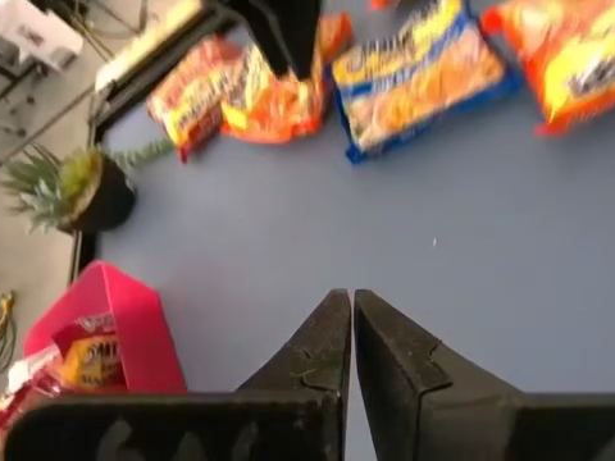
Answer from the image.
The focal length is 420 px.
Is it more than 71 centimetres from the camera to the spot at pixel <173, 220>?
no

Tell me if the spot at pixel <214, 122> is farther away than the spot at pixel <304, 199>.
yes

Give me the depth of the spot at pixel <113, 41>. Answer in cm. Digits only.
320.9

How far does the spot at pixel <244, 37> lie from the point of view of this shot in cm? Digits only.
52.3

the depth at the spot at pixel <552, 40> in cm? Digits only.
24.3

